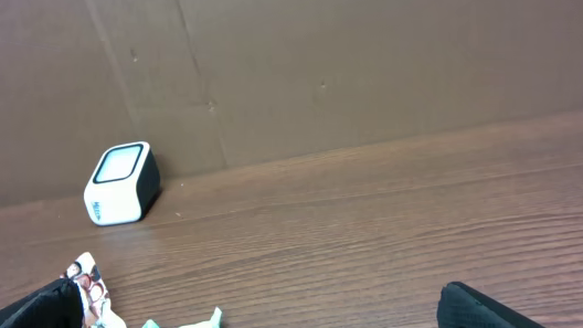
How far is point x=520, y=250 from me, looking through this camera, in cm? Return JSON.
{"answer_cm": 34.4}

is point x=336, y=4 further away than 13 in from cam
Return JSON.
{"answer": true}

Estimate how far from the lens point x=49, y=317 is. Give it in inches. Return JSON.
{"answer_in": 3.0}

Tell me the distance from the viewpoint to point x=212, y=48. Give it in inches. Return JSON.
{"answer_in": 22.1}

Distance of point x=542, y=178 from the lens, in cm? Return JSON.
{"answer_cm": 44.0}

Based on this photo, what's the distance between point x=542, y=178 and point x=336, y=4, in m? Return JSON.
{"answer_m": 0.353}

